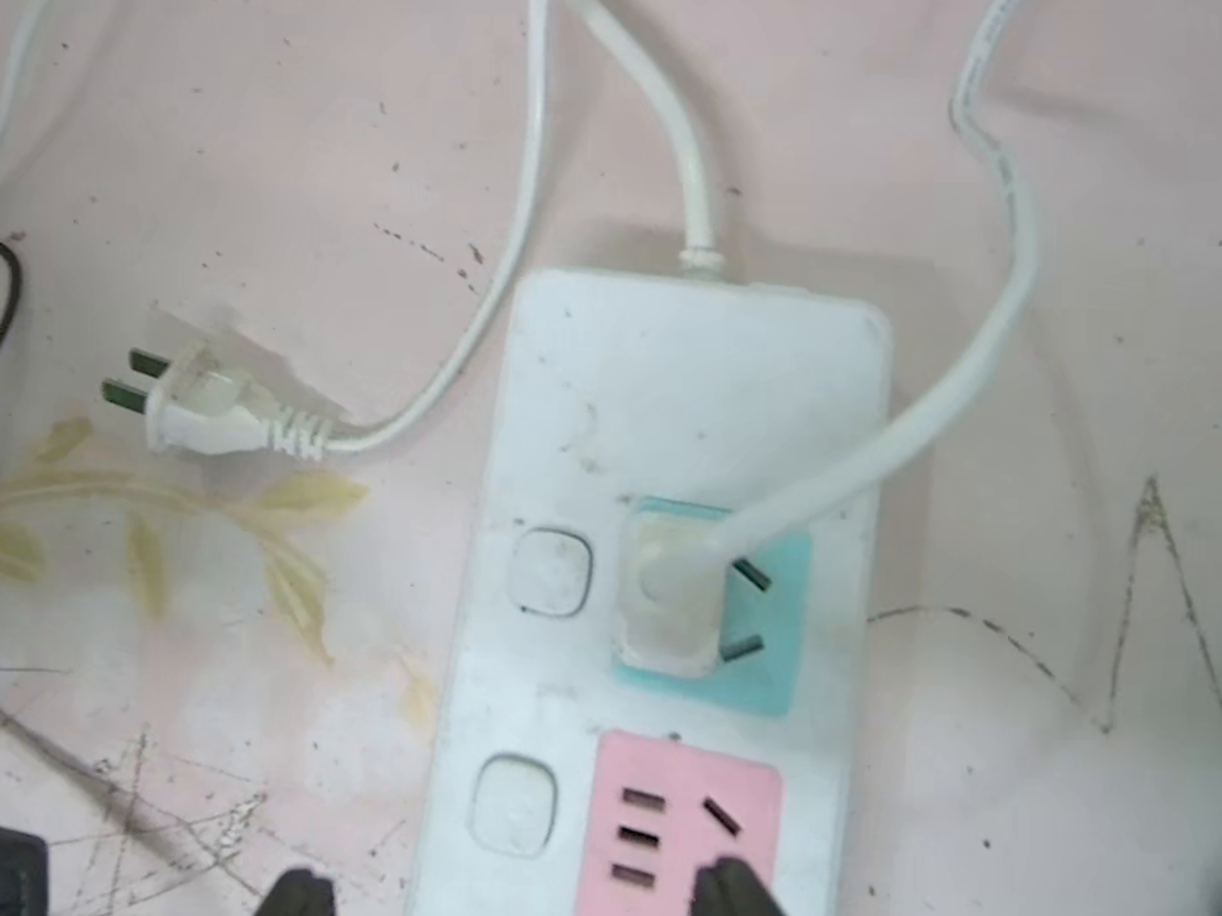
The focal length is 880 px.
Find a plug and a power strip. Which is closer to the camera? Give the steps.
Plug: at (213, 410), depth ≈ 22.1 cm
Power strip: at (676, 394), depth ≈ 18.4 cm
Comparison: 18.4 < 22.1
Answer: power strip
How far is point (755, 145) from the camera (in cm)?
21.7
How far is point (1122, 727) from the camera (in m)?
0.18
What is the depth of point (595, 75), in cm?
23.1
